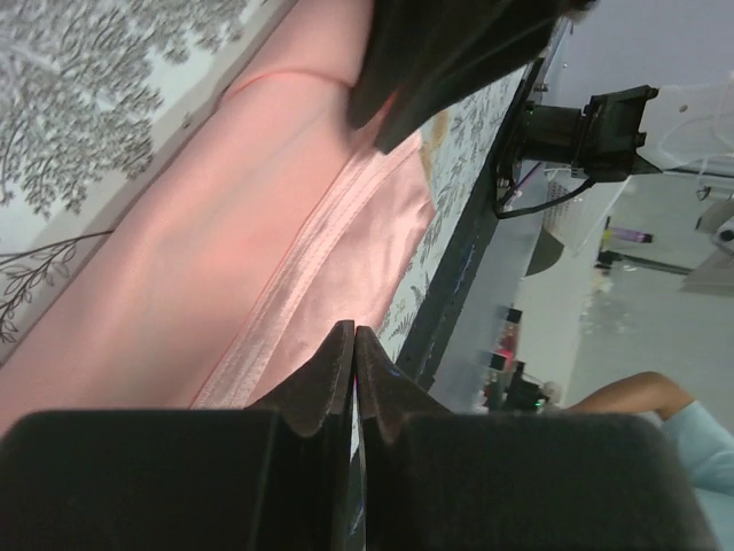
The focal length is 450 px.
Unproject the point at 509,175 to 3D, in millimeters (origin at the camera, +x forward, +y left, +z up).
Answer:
(506, -171, 118)

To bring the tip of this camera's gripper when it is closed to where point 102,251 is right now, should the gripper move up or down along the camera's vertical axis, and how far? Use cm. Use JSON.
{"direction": "up", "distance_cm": 2.5}

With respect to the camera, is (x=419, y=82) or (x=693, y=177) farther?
(x=693, y=177)

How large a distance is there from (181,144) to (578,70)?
2.596 feet

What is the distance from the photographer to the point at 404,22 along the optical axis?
6.30 inches

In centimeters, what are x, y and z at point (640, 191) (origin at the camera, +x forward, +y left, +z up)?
(300.8, -190.9, 59.7)

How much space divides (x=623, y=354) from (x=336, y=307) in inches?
117.41

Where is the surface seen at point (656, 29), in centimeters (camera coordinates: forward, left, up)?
(63.2, -42.5, 35.6)

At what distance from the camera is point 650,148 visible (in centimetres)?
41.4

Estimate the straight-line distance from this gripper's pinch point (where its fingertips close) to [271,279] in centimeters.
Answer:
4.2

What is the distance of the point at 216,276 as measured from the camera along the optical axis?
14.4cm

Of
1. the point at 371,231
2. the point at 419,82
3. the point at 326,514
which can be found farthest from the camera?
the point at 371,231

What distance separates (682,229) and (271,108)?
3457 mm

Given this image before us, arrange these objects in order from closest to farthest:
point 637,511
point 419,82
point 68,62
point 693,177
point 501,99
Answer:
point 637,511, point 68,62, point 419,82, point 501,99, point 693,177

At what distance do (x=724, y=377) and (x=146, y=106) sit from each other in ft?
10.79

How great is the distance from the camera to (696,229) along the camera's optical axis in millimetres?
923

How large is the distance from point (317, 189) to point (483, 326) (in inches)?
20.97

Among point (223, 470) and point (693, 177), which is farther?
point (693, 177)

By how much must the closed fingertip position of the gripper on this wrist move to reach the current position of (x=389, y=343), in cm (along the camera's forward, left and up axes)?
(17.2, -2.4, -2.8)

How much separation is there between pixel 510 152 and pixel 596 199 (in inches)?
28.37

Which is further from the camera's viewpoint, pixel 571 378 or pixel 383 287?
pixel 571 378

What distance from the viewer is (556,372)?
2442 mm

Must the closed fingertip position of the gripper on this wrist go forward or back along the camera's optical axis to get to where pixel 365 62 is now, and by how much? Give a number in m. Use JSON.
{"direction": "forward", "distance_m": 0.023}

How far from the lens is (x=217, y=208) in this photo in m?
0.14

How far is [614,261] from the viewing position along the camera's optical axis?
113.84 inches

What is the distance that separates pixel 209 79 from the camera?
0.425ft

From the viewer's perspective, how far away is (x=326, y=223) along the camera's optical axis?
19.0cm
